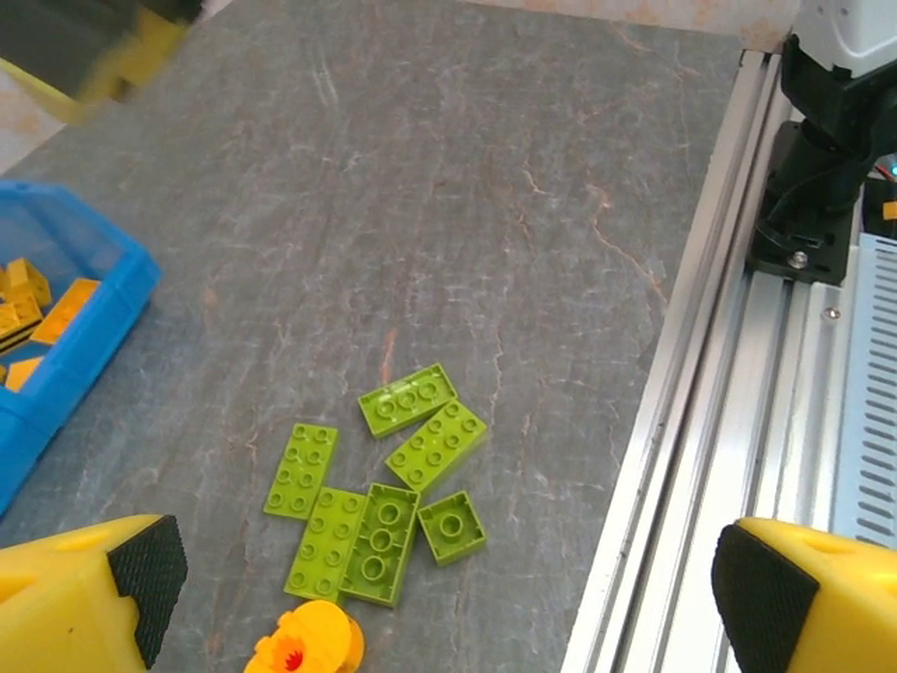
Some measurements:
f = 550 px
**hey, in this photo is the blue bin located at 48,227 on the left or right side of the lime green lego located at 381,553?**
left

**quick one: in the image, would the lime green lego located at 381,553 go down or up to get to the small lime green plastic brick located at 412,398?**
up

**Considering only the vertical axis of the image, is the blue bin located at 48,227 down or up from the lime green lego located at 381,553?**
up

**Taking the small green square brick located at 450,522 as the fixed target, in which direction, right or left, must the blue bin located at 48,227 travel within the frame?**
right

